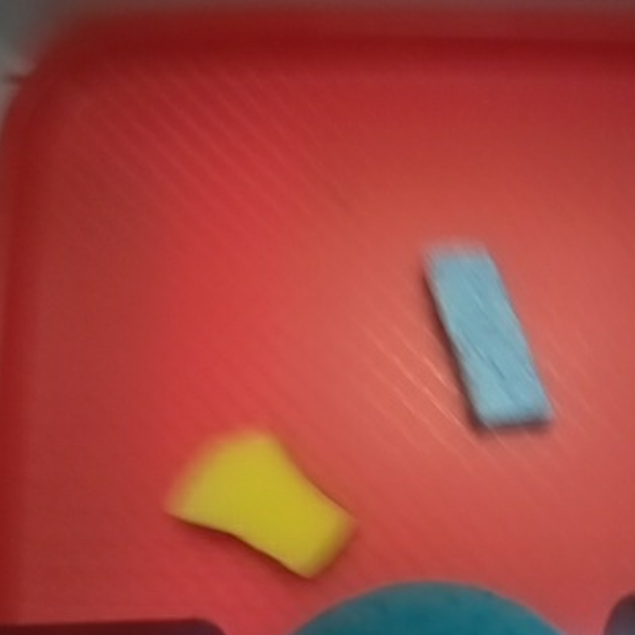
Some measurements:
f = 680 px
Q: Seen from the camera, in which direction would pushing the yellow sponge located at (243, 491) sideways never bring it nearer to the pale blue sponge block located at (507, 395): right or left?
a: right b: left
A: b
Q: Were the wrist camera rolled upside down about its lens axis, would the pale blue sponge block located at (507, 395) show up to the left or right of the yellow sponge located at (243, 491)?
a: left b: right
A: a
